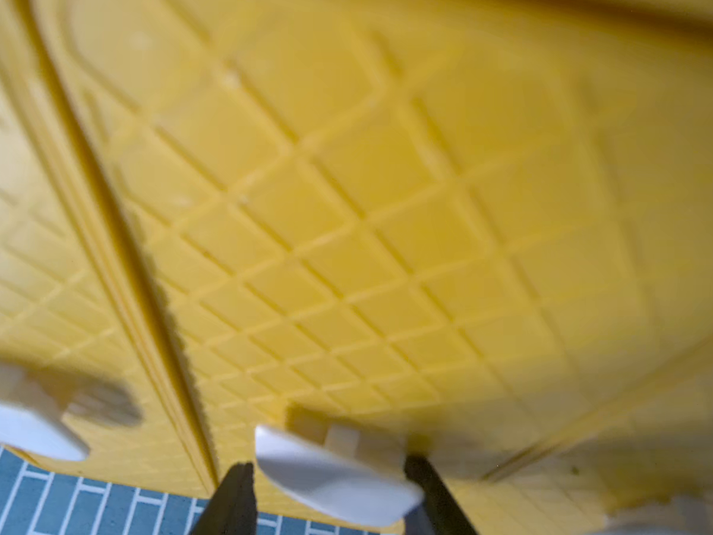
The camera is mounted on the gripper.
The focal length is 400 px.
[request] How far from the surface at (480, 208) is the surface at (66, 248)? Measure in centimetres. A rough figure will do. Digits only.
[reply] 6
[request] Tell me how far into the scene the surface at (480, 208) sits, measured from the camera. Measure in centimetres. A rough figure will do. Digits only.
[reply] 5
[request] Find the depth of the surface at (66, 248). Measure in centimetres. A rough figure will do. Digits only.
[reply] 6
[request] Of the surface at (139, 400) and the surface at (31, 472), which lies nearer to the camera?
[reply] surface at (139, 400)
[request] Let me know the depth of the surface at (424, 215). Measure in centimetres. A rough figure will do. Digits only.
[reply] 5
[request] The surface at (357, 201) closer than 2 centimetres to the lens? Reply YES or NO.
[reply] NO
